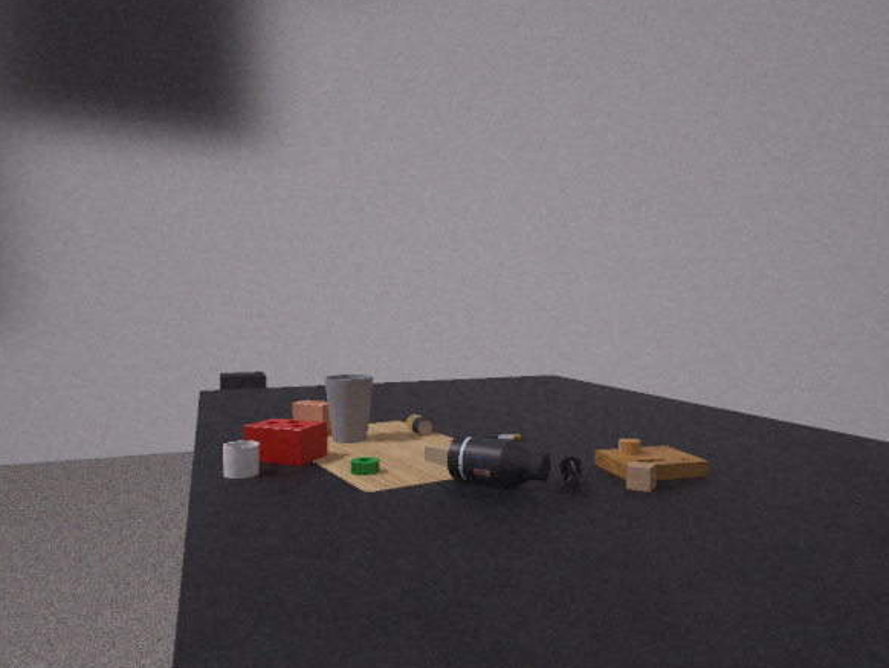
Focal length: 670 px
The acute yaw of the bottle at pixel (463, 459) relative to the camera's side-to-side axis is 29 degrees.
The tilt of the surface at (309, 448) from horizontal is 90 degrees.
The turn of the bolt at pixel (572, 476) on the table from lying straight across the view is 80 degrees.
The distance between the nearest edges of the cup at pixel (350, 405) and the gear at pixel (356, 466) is 15.4 centimetres.
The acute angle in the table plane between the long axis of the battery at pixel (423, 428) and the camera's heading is 23 degrees.
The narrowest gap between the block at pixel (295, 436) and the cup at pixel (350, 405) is 7.1 centimetres.
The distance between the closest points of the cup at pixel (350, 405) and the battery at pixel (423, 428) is 7.2 centimetres.
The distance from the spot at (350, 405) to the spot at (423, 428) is 12.5 centimetres.
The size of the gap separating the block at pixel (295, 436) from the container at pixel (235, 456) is 3.9 centimetres.
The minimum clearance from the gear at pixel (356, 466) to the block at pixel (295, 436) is 7.3 centimetres.
